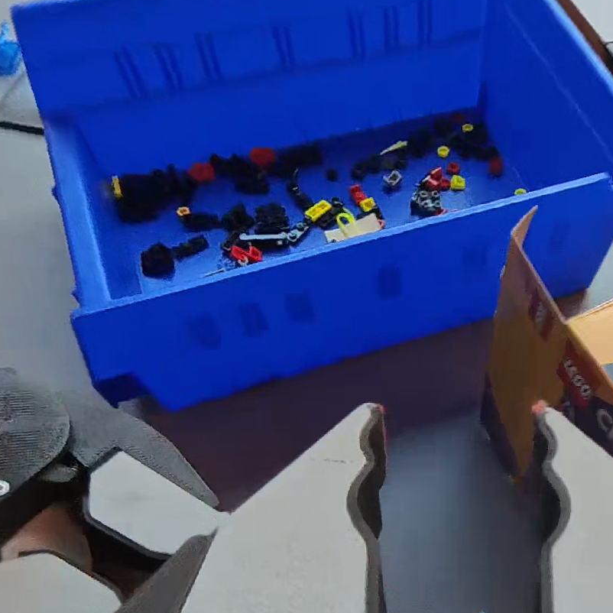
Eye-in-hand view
I'm checking: the spot at (63, 59) further than 100 cm from the camera?

No.

For this image, is the spot at (541, 255) less than 60 cm away from the camera?

Yes.

Find the depth of the spot at (72, 340).

41 cm.

Is the spot at (69, 442) at less than 11 cm from the camera?

No.

